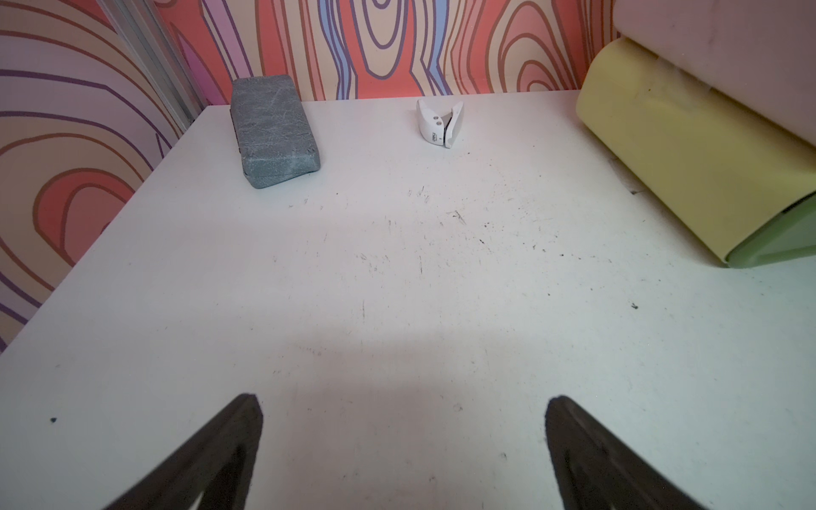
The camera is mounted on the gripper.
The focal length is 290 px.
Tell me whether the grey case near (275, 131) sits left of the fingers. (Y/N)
Y
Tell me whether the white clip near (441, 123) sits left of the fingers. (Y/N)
N
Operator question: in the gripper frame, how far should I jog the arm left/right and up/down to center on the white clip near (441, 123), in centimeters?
Right: 3.3 cm, up: 6.4 cm
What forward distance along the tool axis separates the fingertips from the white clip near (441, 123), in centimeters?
Around 24.9 cm
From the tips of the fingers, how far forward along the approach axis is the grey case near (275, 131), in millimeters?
Around 231 mm
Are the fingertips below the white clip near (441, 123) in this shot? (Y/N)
Y
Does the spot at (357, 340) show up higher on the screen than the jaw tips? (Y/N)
Y
